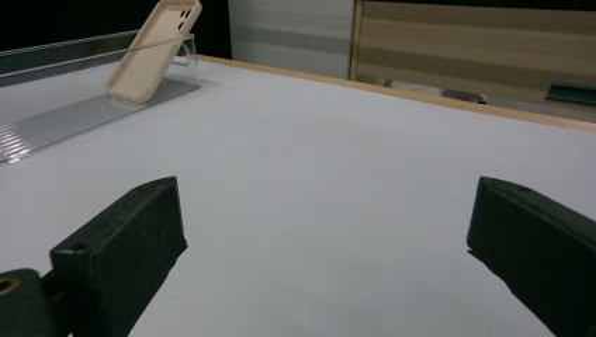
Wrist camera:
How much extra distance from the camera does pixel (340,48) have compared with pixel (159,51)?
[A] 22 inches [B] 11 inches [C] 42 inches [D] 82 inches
C
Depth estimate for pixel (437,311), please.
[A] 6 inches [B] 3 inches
A
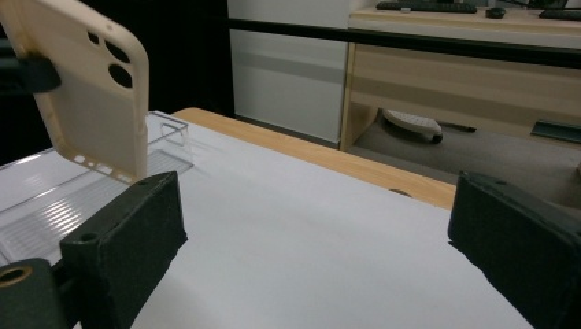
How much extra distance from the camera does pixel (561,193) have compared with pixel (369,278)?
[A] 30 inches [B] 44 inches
B
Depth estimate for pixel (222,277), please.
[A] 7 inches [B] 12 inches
B
